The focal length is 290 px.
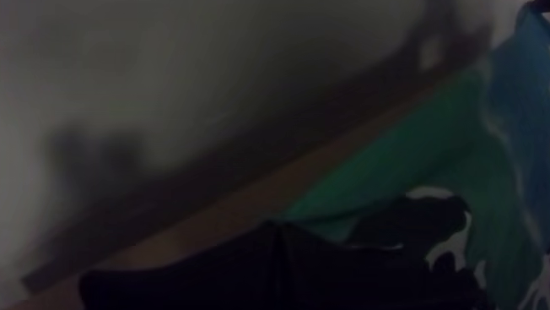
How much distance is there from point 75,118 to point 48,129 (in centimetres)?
3.9

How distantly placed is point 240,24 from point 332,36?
145mm

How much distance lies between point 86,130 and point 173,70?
12.7 cm

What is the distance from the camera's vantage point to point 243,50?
13.51 inches

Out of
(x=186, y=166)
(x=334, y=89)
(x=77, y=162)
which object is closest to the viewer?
(x=77, y=162)

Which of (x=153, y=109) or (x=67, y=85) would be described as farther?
(x=153, y=109)

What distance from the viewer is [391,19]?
0.426 meters

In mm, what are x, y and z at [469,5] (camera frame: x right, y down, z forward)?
(459, -354, 508)

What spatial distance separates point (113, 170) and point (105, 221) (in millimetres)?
80

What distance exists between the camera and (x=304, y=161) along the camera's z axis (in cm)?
30.3

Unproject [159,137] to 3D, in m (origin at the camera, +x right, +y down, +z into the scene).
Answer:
(-0.146, -0.022, 0.346)

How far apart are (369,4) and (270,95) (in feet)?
0.701

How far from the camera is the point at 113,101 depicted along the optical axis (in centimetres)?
29.3

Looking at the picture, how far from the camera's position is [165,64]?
0.998ft

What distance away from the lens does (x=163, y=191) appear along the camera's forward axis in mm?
370

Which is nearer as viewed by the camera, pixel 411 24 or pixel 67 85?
pixel 67 85

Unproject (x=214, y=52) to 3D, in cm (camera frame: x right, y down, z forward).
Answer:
(-7.2, -12.1, 32.7)

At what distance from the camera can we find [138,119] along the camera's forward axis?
321 mm

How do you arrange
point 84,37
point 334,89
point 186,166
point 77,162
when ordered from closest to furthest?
point 84,37, point 77,162, point 186,166, point 334,89

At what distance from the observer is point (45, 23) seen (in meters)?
0.203

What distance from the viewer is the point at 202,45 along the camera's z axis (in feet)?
1.030

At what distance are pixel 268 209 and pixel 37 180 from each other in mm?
300

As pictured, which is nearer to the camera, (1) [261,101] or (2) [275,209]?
(2) [275,209]
